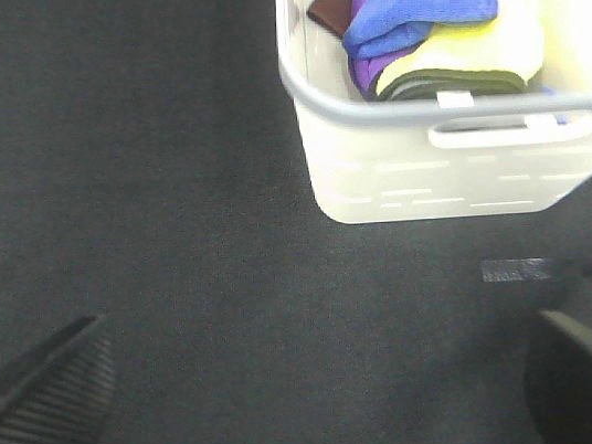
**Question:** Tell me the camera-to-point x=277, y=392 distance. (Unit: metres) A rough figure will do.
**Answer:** roughly 0.43 m

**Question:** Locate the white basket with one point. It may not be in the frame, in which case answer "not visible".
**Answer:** x=451, y=176

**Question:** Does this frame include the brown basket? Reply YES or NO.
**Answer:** NO

